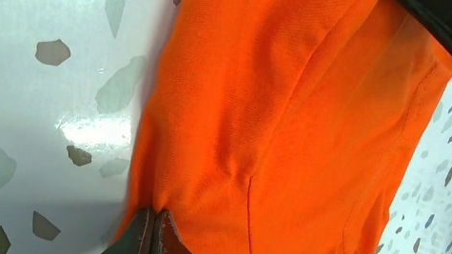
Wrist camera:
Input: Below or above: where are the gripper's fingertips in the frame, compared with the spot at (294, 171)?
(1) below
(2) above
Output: (1)
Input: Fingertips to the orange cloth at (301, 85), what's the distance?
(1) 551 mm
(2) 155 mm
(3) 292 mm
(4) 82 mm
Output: (4)
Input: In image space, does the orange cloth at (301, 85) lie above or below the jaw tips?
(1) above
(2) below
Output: (1)
